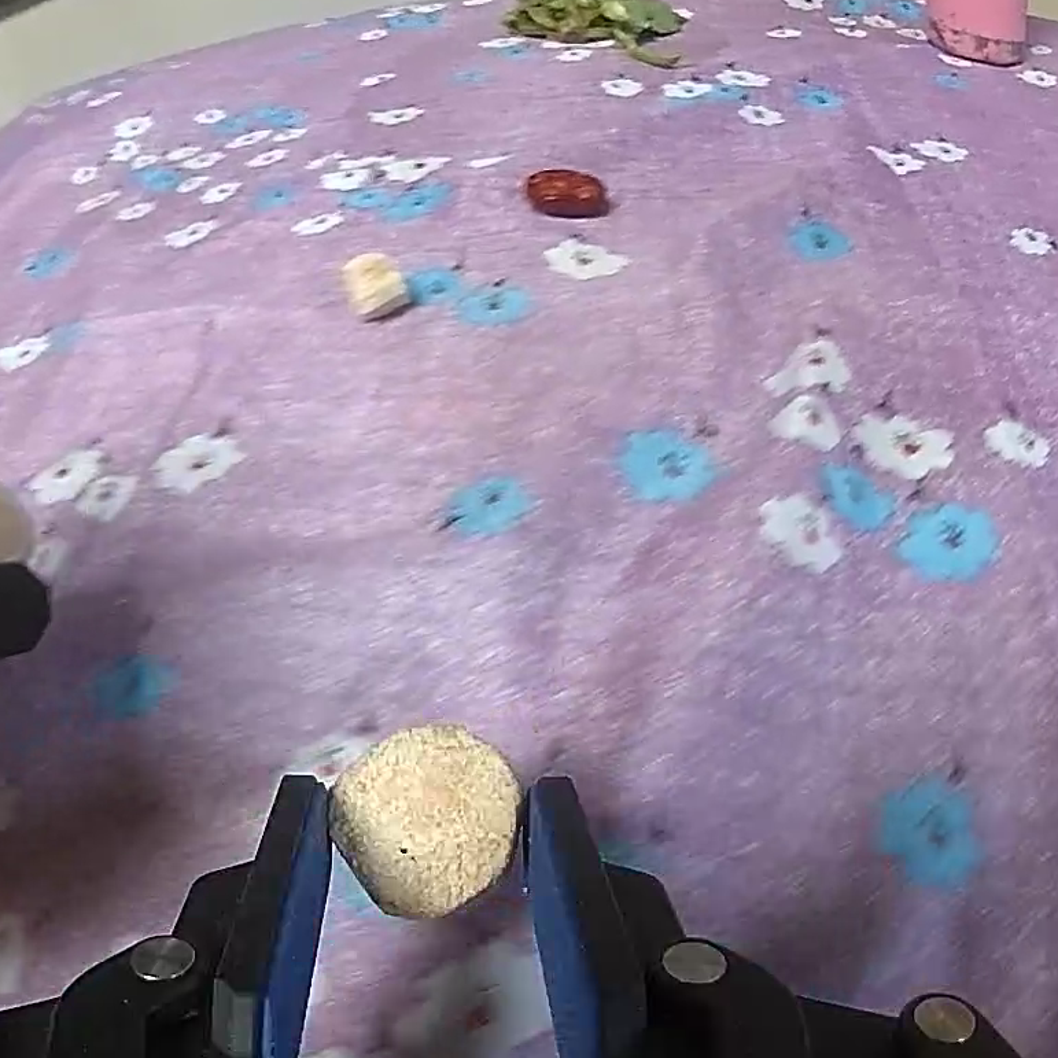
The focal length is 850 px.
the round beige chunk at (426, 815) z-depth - 11.5 cm.
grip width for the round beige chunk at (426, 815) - 2.7 cm.
